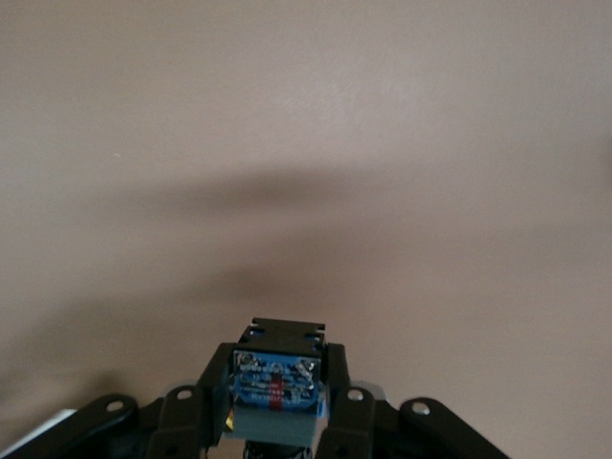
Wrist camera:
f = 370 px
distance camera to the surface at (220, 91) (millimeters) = 291
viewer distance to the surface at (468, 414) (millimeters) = 353
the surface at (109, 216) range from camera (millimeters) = 313
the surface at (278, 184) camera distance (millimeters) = 307
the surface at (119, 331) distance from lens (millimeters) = 336
